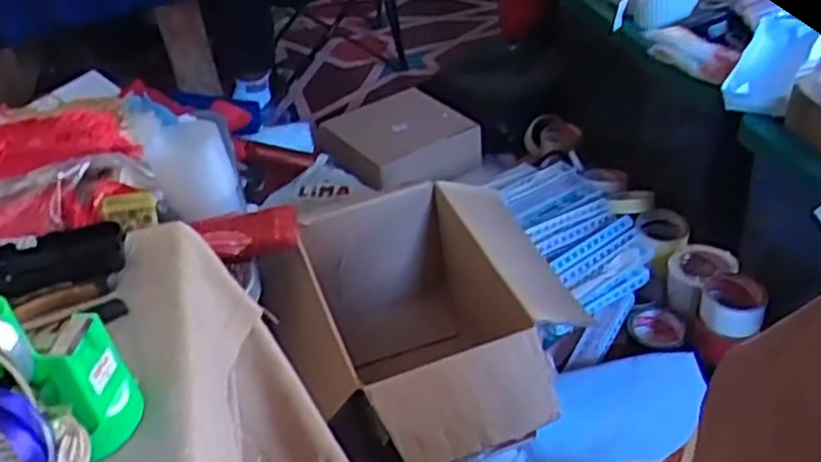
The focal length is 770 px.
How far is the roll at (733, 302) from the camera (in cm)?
110.0
